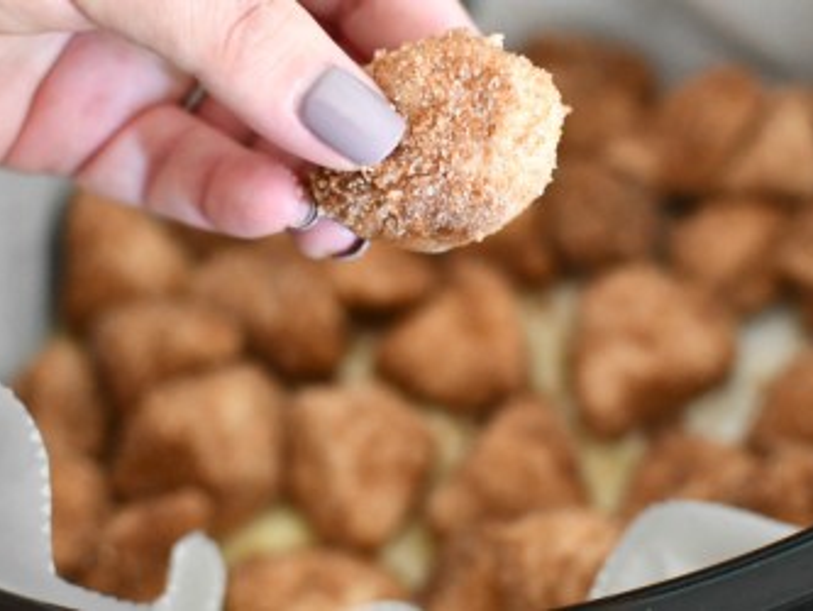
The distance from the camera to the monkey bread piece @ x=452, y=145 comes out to 356 mm.
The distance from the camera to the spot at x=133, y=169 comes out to 440 mm.
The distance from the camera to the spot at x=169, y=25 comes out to 351 mm.
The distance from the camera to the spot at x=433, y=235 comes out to 363 mm.
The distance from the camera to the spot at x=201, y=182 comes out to 424 mm.
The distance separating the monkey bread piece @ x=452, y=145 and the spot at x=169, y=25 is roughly 43 mm.
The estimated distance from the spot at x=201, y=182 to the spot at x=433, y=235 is 73 mm.
